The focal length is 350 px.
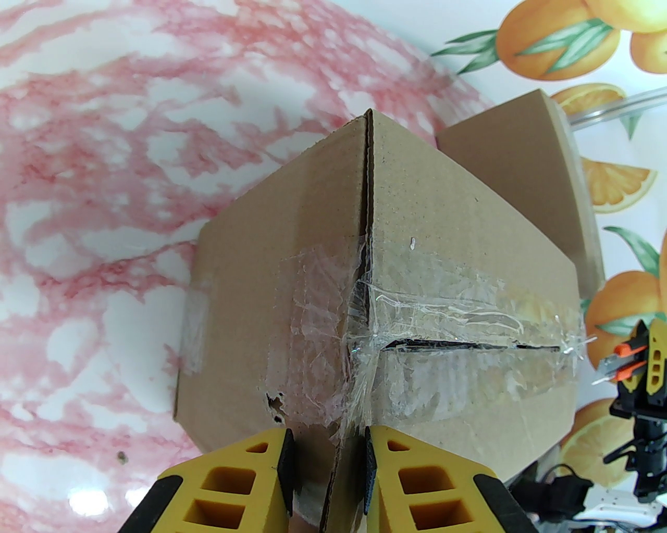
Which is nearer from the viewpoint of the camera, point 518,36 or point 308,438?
point 308,438

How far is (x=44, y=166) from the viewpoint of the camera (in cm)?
16.2

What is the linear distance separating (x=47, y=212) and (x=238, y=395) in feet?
0.553

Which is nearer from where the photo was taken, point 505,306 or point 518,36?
point 505,306

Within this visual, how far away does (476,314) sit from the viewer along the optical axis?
11.9cm

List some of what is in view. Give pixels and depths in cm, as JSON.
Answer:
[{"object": "tape", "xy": [468, 318], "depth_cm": 11.5}, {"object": "long slit", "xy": [468, 344], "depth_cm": 11.6}]

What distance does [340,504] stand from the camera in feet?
0.250

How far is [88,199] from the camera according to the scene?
18.2 cm

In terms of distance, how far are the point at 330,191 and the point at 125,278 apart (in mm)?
156

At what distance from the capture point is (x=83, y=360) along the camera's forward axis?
168mm

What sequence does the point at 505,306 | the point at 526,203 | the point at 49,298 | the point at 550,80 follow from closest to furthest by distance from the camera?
the point at 505,306
the point at 49,298
the point at 526,203
the point at 550,80

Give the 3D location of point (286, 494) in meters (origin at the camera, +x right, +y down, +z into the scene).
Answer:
(-0.010, 0.057, 0.074)

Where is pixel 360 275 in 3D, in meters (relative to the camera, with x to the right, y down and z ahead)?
(0.009, 0.002, 0.088)

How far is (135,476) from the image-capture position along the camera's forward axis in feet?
0.557

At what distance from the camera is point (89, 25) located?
177mm

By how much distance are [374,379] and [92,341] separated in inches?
6.96

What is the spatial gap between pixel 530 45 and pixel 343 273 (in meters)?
0.618

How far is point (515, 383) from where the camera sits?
143 millimetres
